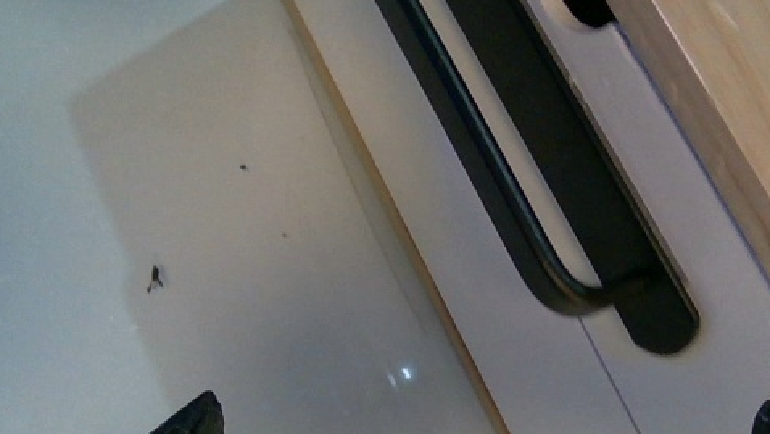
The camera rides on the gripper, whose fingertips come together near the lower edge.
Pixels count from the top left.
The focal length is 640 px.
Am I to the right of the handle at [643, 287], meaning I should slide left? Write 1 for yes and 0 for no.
0
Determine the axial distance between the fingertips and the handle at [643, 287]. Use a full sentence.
Along where the gripper points, the separation between its tips and the handle at [643, 287] is 83 mm.
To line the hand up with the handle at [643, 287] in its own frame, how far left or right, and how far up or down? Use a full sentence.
In the gripper's own frame, pointing the fingers straight at the handle at [643, 287] calls for a shift of 52 mm to the right and 26 mm down.
